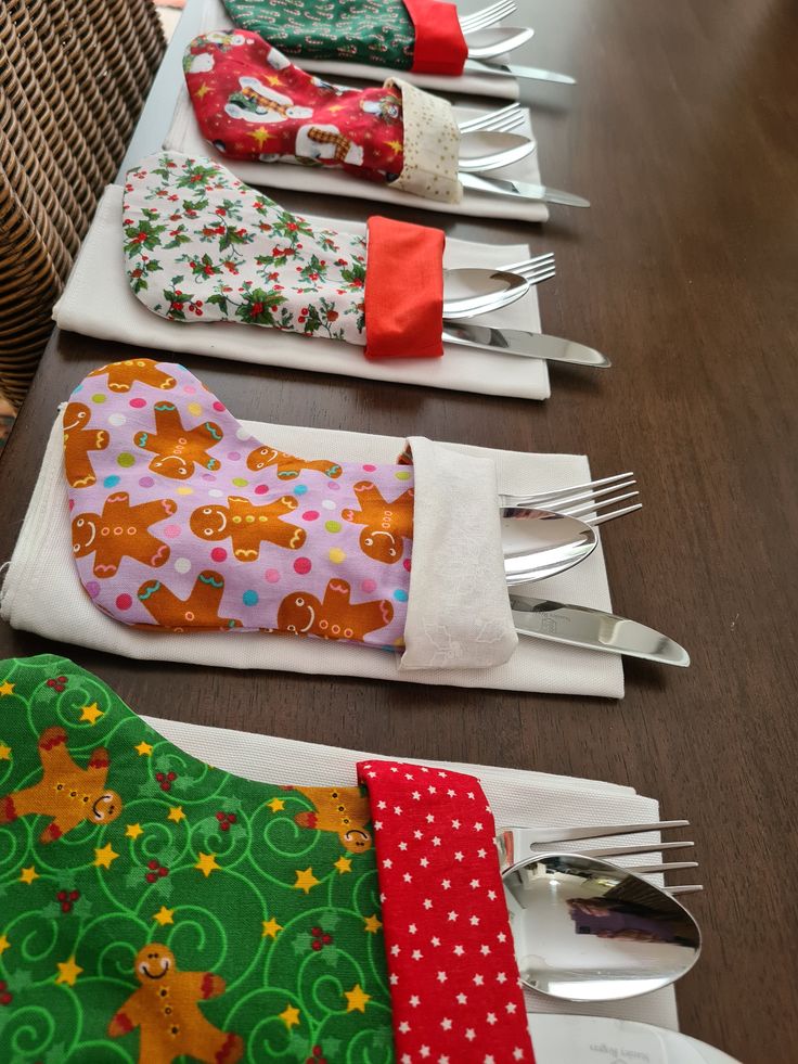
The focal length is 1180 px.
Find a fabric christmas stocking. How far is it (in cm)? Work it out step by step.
Location: (227, 518)
Edges: (64, 444), (406, 597)
Span in pixels = √((406 − 64)² + (597 − 444)²) = 375 px
Real span ≈ 16.7 cm
Depth = focal length × real span / span in pixels = 1180 × 16.7 / 375 = 52.5 cm
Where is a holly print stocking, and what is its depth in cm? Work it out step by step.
Location: (235, 253)
Edges: (123, 203), (363, 309)
Span in pixels = √((363 − 123)² + (309 − 203)²) = 262 px
Real span ≈ 14.3 cm
Depth = focal length × real span / span in pixels = 1180 × 14.3 / 262 = 64.4 cm
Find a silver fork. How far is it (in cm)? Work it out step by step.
Location: (558, 835)
Edges: (496, 837), (697, 863)
Span in pixels = √((697 − 496)² + (863 − 837)²) = 203 px
Real span ≈ 8.2 cm
Depth = focal length × real span / span in pixels = 1180 × 8.2 / 203 = 47.7 cm
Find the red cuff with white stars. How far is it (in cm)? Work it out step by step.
Location: (445, 919)
Edges: (414, 765), (473, 1062)
Span in pixels = √((473 − 414)² + (1062 − 765)²) = 303 px
Real span ≈ 11.2 cm
Depth = focal length × real span / span in pixels = 1180 × 11.2 / 303 = 43.6 cm
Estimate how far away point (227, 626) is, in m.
0.514
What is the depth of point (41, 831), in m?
0.438
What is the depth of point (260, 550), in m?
0.521
